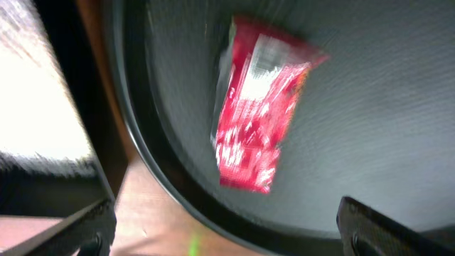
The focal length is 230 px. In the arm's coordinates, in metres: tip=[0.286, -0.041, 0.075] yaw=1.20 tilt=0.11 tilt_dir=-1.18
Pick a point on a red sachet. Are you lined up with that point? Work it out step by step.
Red sachet: at (259, 107)
Where the gripper would land: (235, 127)
Gap right in the picture ≈ 0.015 m
Gap up in the picture ≈ 0.016 m
Picture right, in the arm's axes = (cos(yaw), sin(yaw)) = (cos(1.20), sin(1.20)) = (0.362, 0.932)
Picture up, in the arm's axes = (-sin(yaw), cos(yaw)) = (-0.932, 0.362)
Move = gap right × picture right + gap up × picture up = 0.015 × (0.362, 0.932) + 0.016 × (-0.932, 0.362) = (-0.009, 0.020) m
New position = tip + move = (0.286, -0.041) + (-0.009, 0.020) = (0.277, -0.021) m
Distance to move = √((-0.009)² + 0.020²) = 0.022 m
Lined up (within 0.02 m)? 0.022 ≥ 0.02, so no
